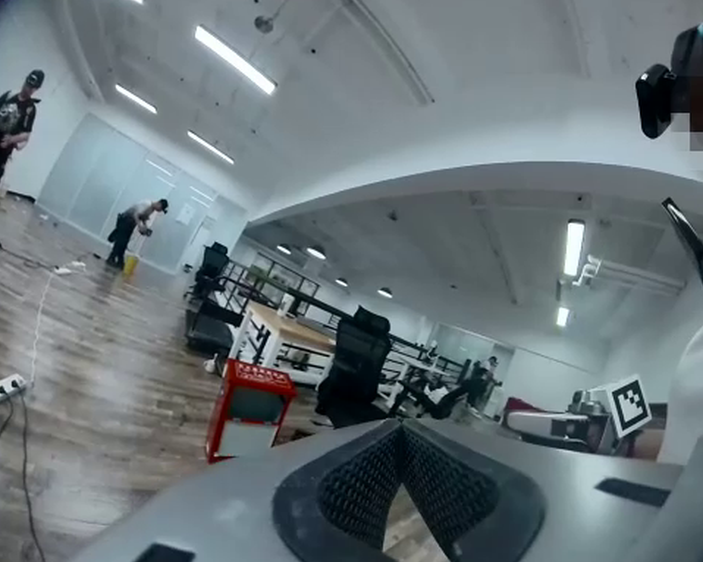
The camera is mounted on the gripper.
<question>So how far away from us is the surface at (x=257, y=377) in this picture? I need it in m.</question>
<answer>Approx. 1.03 m</answer>
<question>So how far away from us is the surface at (x=335, y=144) in this picture? I need it in m.</question>
<answer>Approx. 3.80 m</answer>
<question>So how far away from us is the surface at (x=254, y=222) in this picture? I need it in m.</question>
<answer>Approx. 5.80 m</answer>
<question>So how far away from us is the surface at (x=210, y=349) in this picture? I need it in m.</question>
<answer>Approx. 2.21 m</answer>
<question>So how far away from us is the surface at (x=458, y=109) in this picture? I need it in m.</question>
<answer>Approx. 1.80 m</answer>
<question>So how far away from us is the surface at (x=228, y=304) in this picture? I need it in m.</question>
<answer>Approx. 4.22 m</answer>
<question>In this picture, how far from the camera is the surface at (x=192, y=344)? I need it in m.</question>
<answer>Approx. 2.19 m</answer>
